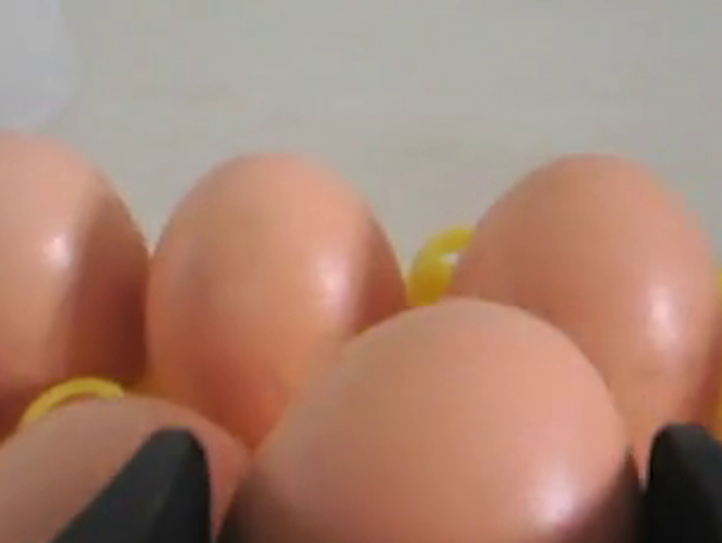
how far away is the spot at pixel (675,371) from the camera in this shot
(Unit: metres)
0.16 m.
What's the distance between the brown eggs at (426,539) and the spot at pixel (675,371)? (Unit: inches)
3 in.
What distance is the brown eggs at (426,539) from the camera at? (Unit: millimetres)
98 mm.
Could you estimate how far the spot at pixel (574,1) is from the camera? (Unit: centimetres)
34 cm.
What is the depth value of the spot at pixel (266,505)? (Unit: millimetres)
106 mm.
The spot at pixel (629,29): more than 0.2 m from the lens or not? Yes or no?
Yes.
